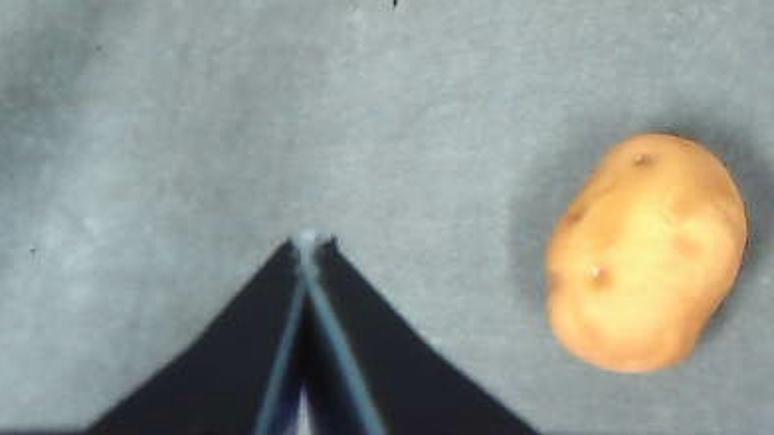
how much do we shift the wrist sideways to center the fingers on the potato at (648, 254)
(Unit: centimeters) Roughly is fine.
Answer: right by 12
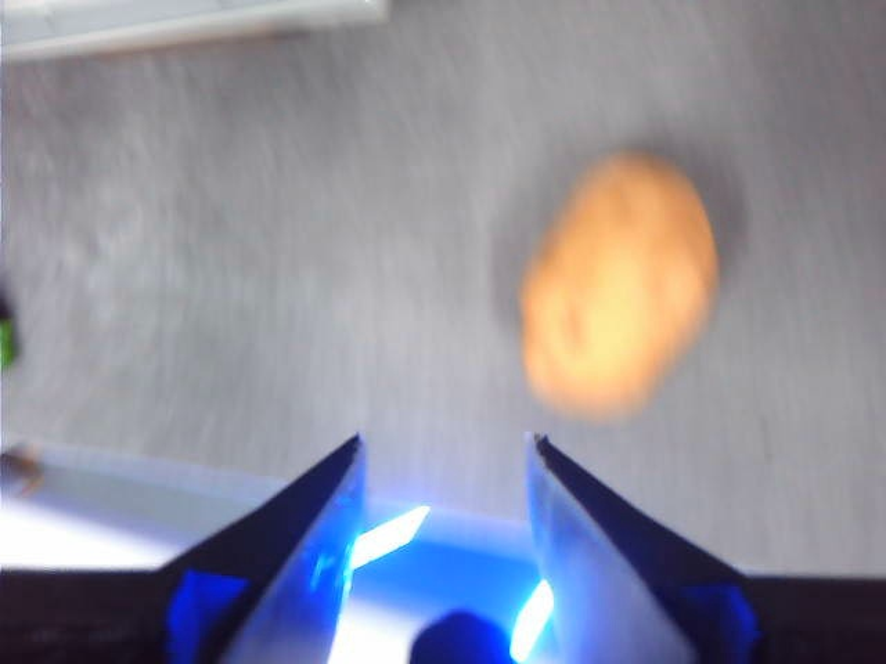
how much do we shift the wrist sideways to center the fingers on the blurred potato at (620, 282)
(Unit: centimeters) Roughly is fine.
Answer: right by 6
